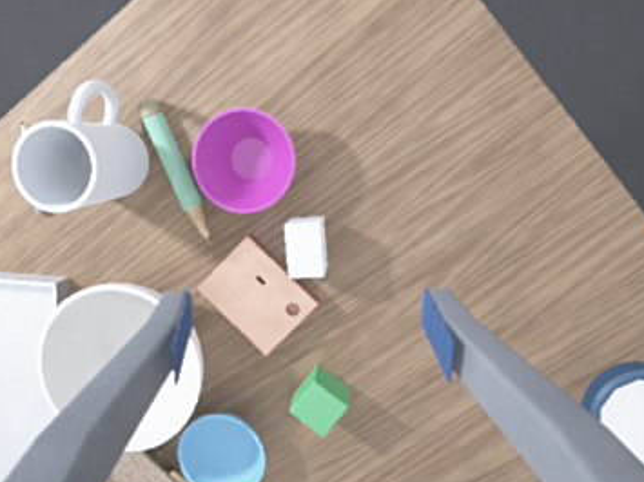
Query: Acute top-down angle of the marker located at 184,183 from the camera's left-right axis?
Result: 67 deg
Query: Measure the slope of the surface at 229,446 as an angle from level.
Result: 0 deg
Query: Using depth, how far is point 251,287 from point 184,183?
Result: 11 cm
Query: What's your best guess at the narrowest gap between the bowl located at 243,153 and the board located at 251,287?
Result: 3 cm
